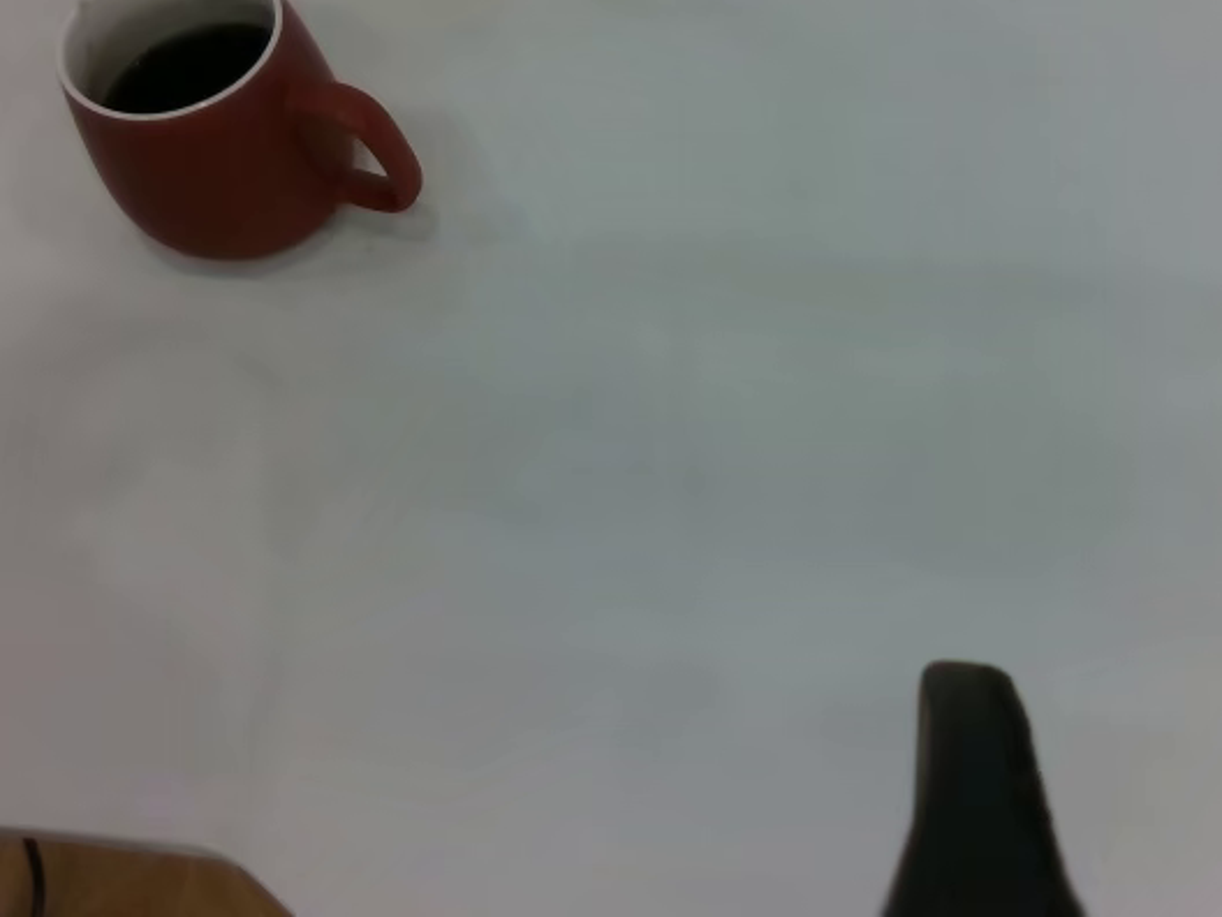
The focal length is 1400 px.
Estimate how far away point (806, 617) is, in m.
0.500
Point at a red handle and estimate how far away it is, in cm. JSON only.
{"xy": [341, 105], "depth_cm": 51.5}
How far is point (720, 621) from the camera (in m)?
0.499
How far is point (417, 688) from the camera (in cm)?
48.8
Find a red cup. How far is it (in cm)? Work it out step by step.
Location: (227, 177)
Endpoints: (126, 209), (313, 43)
Apparent size = √((313 − 126)² + (209 − 43)²) = 250 px
Real size ≈ 9.9 cm
Distance = focal length × real size / apparent size = 1400 × 9.9 / 250 = 55.4 cm
